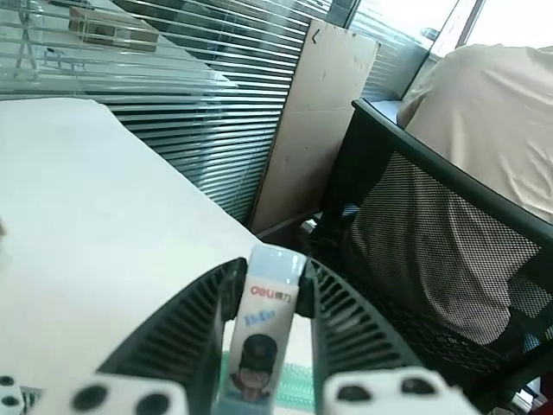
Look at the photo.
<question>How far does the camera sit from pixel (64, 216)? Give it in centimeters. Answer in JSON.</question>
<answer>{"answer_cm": 40.9}</answer>
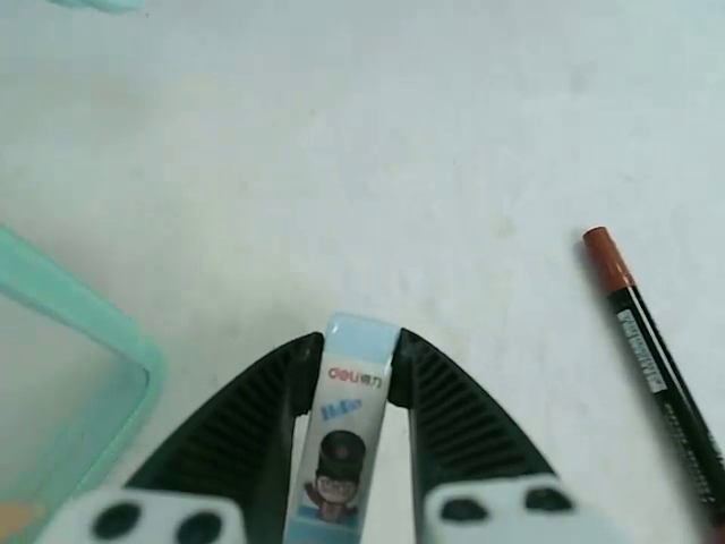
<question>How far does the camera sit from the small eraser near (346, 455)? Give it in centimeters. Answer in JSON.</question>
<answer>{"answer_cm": 12.3}</answer>
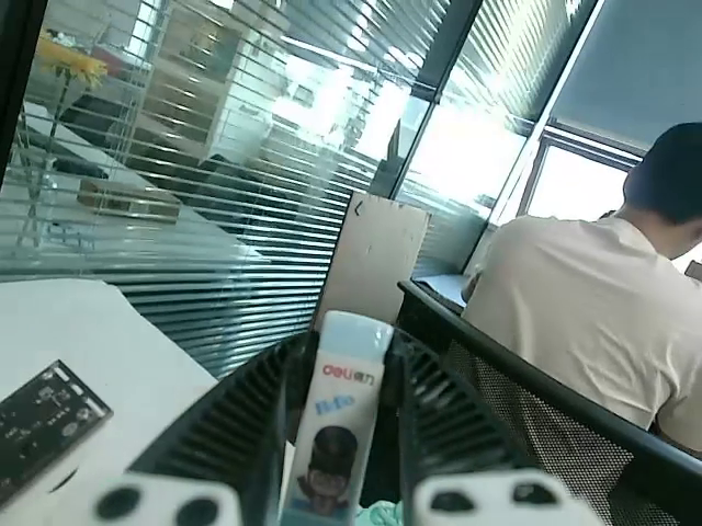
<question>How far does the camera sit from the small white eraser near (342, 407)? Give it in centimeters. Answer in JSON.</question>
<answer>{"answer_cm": 12.4}</answer>
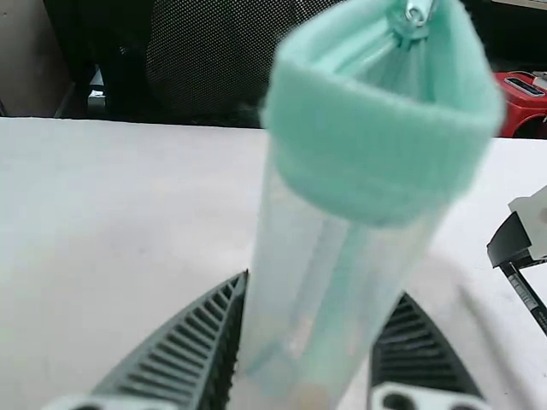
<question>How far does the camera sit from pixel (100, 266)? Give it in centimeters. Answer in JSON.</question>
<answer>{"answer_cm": 27.2}</answer>
